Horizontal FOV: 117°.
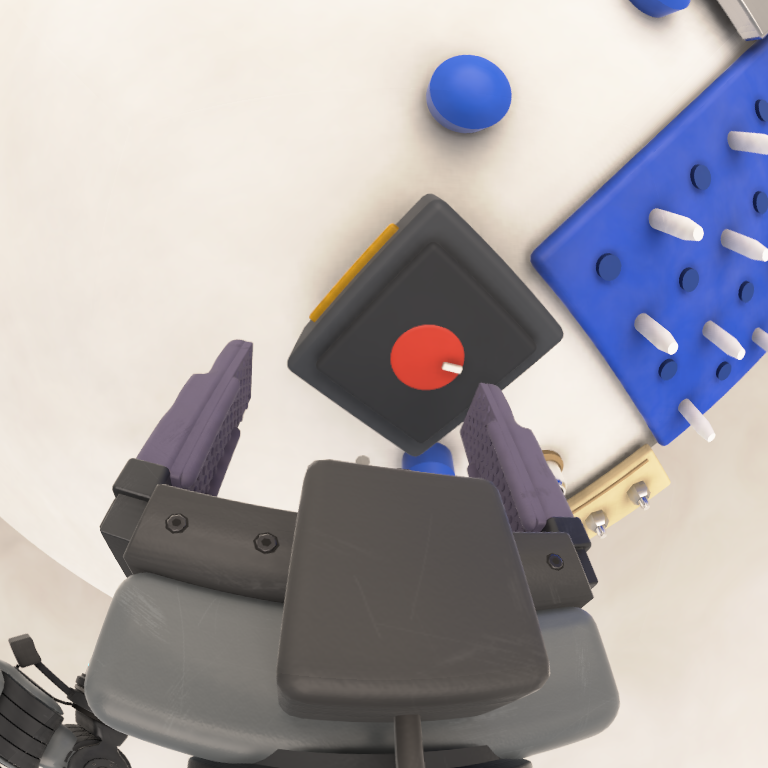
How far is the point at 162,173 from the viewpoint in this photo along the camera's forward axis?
0.22 m

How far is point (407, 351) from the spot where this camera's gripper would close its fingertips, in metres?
0.05

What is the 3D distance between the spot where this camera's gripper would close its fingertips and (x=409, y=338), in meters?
0.05

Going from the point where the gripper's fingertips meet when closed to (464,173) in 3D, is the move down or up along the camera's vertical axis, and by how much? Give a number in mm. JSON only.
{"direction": "up", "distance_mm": 145}

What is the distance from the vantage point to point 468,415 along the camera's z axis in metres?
0.16

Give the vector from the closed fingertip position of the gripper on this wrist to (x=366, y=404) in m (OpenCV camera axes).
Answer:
(-0.002, 0.009, 0.060)

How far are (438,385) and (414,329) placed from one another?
3.7cm

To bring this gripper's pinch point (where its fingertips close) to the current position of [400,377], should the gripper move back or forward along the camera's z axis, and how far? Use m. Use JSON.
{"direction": "forward", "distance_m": 0.049}

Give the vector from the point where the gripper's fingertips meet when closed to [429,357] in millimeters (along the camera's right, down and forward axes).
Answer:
(33, -17, 41)

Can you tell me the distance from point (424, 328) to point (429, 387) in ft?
0.12

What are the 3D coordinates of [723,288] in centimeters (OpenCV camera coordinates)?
(30.3, -8.5, 23.2)

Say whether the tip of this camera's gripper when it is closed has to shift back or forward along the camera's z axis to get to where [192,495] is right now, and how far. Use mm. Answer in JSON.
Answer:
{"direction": "back", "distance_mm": 91}

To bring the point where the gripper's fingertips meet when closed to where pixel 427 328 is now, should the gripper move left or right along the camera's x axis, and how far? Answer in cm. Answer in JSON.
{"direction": "right", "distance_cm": 3.1}

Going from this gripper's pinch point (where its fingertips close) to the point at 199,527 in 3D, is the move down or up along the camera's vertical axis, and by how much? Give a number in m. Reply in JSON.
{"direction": "down", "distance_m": 0.024}

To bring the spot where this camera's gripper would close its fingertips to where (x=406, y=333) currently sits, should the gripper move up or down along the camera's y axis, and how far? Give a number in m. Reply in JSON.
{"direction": "up", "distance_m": 0.029}

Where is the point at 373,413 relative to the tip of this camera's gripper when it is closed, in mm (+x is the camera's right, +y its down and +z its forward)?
(2, 16, 73)

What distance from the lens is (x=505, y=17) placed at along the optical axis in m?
0.16

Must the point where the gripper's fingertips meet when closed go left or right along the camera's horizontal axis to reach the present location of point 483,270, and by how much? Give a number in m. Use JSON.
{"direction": "right", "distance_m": 0.059}

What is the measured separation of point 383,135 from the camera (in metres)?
0.21

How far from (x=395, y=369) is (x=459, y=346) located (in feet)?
0.12
